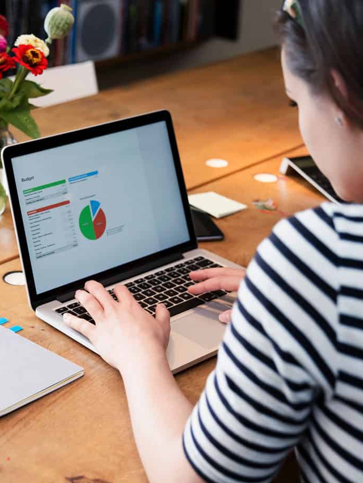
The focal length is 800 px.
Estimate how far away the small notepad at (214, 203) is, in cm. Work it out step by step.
Edge pixels: (188, 195), (246, 207)
True span: about 12.5 cm
Span in the image = sqrt((246 - 188)^2 + (207 - 195)^2) = 59 px
Distance from the camera = focal length * true span / span in the image = 800 * 12.5 / 59 = 169.5 cm
